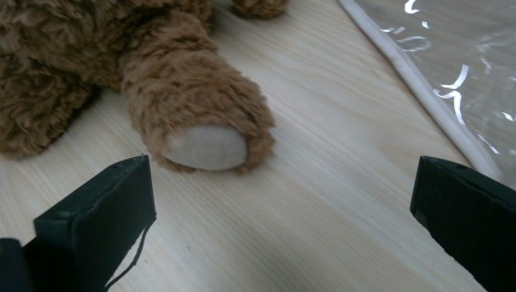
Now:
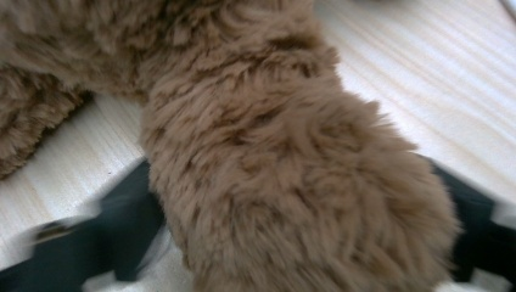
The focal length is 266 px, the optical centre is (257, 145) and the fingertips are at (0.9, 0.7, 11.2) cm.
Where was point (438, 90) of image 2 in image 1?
[306, 64]
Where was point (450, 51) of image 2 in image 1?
[315, 43]
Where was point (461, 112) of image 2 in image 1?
[319, 75]
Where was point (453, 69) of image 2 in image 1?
[315, 52]
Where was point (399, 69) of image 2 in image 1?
[282, 56]
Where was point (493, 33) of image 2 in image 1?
[341, 30]
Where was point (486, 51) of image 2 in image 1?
[336, 41]
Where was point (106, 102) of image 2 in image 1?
[109, 97]
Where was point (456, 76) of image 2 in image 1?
[317, 55]
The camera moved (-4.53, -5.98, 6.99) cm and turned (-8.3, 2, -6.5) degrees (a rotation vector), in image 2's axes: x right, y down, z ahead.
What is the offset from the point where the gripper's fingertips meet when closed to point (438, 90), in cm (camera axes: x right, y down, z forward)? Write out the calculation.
Match in image 1: (306, 64)
Lens distortion: small
With the camera's turn undone = (306, 64) rotated by (8.3, -2, 6.5) degrees = (310, 26)
Parallax in x = 310 - 438 = -128 px
Pixels from centre = 310 - 257 = 53 px
Depth = (focal length * move right - pixels from centre * move ahead) / parallax = (266 * (-4.53) - 53 * 6.99) / (-128) = (-1204.98 - 370.47) / (-128) = -1575.45 / (-128) = 12.3 cm
Right of the camera = (x - centre x) * depth / focal length = (438 - 257) * 12.3 / 266 = 8.4 cm
Down from the camera = (y - centre y) * depth / focal length = (90 - 145) * 12.3 / 266 = -2.5 cm
Offset = (right, down, depth) - fingertips = (8.4, -2.5, 12.3) - (0.9, 0.7, 11.2) = (7.5, -3.2, 1.1) cm
Between the fingers? no
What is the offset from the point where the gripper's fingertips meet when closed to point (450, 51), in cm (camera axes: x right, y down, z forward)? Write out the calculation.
Match in image 1: (315, 43)
Lens distortion: small
With the camera's turn undone = (315, 43) rotated by (8.3, -2, 6.5) degrees = (323, 4)
Parallax in x = 323 - 450 = -127 px
Pixels from centre = 323 - 257 = 66 px
Depth = (focal length * move right - pixels from centre * move ahead) / parallax = (266 * (-4.53) - 66 * 6.99) / (-127) = (-1204.98 - 461.34) / (-127) = -1666.32 / (-127) = 13.1 cm
Right of the camera ~ 9.7 cm
Down from the camera ~ -4.7 cm
Offset = (right, down, depth) - fingertips = (9.7, -4.7, 13.1) - (0.9, 0.7, 11.2) = (8.8, -5.4, 1.9) cm
Between the fingers? no
